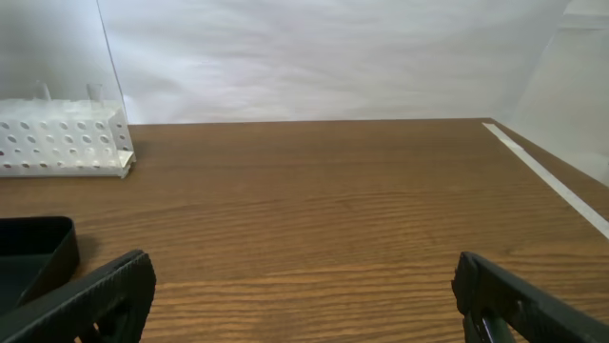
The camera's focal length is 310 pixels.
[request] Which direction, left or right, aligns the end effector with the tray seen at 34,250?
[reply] left
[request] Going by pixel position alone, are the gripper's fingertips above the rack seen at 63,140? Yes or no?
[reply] no
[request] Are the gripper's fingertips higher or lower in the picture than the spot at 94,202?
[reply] lower
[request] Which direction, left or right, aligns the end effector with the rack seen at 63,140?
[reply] left
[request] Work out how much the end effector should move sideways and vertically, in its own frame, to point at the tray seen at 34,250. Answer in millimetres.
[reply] left 273 millimetres, down 140 millimetres
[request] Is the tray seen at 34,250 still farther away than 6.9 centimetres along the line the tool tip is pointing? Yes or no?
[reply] yes
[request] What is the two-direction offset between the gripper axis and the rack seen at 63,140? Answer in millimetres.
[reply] left 319 millimetres, down 79 millimetres
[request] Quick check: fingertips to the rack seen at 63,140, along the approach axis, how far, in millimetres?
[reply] 297 millimetres
